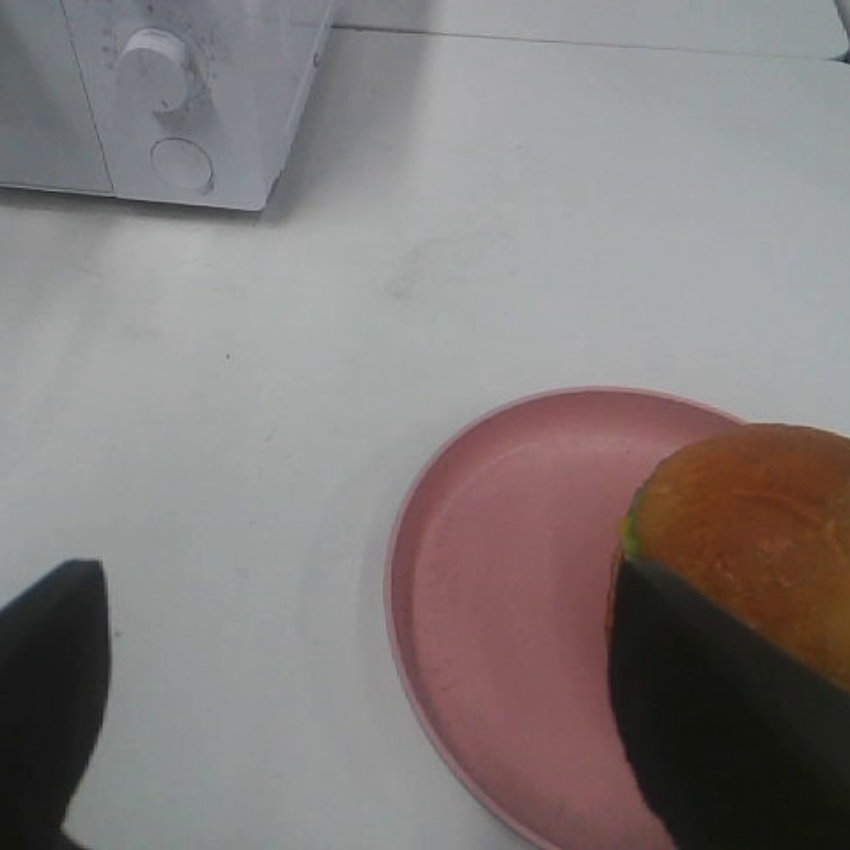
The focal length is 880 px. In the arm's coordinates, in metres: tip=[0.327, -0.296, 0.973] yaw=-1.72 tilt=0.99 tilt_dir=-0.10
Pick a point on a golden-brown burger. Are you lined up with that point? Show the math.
Golden-brown burger: at (788, 558)
Spot straight below the gripper: below the picture
Error right in the picture ≈ 0.120 m
Error up in the picture ≈ 0.067 m
Picture right, in the arm's axes = (cos(yaw), sin(yaw)) = (cos(-1.72), sin(-1.72)) = (-0.149, -0.989)
Picture up, in the arm's axes = (-sin(yaw), cos(yaw)) = (0.989, -0.149)
Move = error right * picture right + error up * picture up = 0.120 * (-0.149, -0.989) + 0.067 * (0.989, -0.149) = (0.048, -0.129) m
Goal = tip + move = (0.327, -0.296) + (0.048, -0.129) = (0.375, -0.425) m
Length of the move = sqrt(0.048^2 + (-0.129)^2) = 0.138 m
Lined up (within 0.02 m)? 0.138 >= 0.02, so no
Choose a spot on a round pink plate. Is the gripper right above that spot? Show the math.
Round pink plate: at (505, 585)
Spot straight below the gripper: below the picture
Error right in the picture ≈ 0.051 m
Error up in the picture ≈ 0.106 m
Picture right, in the arm's axes = (cos(yaw), sin(yaw)) = (cos(-1.72), sin(-1.72)) = (-0.149, -0.989)
Picture up, in the arm's axes = (-sin(yaw), cos(yaw)) = (0.989, -0.149)
Move = error right * picture right + error up * picture up = 0.051 * (-0.149, -0.989) + 0.106 * (0.989, -0.149) = (0.097, -0.066) m
Goal = tip + move = (0.327, -0.296) + (0.097, -0.066) = (0.424, -0.362) m
Length of the move = sqrt(0.097^2 + (-0.066)^2) = 0.117 m
Lined up (within 0.02 m)? 0.117 >= 0.02, so no
